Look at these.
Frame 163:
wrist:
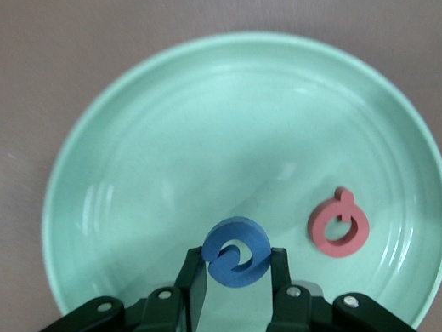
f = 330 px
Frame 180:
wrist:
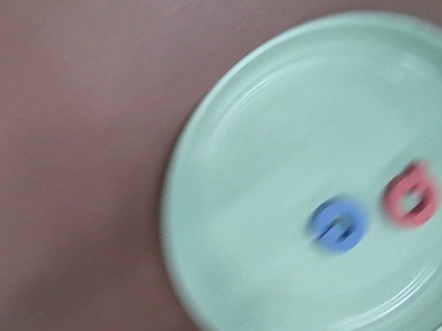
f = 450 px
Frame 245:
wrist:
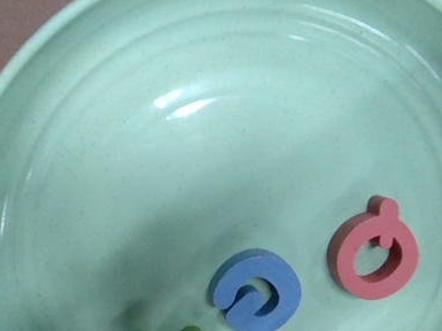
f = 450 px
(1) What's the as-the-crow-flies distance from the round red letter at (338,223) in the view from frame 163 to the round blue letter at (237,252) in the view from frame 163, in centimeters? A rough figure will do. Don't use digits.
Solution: Six centimetres.
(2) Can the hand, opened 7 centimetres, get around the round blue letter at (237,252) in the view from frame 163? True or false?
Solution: True.
